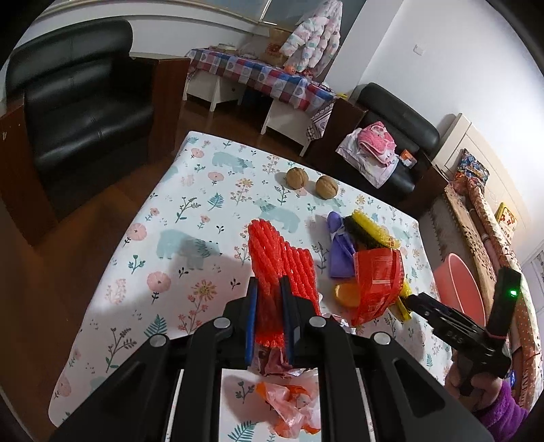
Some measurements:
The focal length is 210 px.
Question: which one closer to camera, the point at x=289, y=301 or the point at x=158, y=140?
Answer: The point at x=289, y=301

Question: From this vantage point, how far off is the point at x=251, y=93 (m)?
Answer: 1.72 m

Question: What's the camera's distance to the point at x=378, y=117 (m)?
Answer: 1.35 m

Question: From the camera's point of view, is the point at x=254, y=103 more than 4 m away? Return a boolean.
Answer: False

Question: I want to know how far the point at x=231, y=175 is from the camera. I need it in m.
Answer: 0.29 m

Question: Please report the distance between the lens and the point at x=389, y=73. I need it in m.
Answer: 1.23 m

